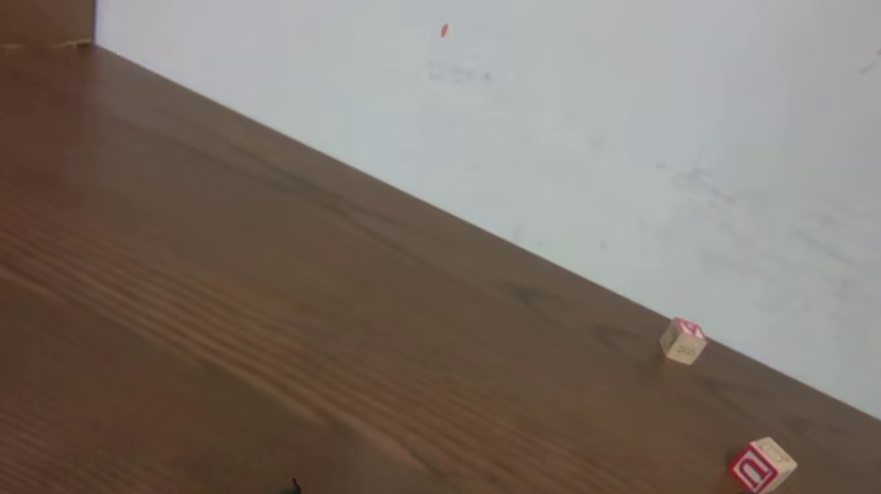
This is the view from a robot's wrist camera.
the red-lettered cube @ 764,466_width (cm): 4
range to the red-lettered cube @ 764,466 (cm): 41
